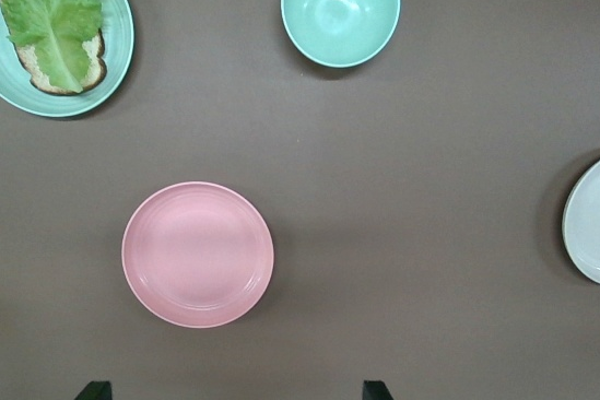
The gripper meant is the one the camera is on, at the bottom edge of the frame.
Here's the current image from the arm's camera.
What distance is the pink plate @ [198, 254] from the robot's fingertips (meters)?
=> 0.422 m
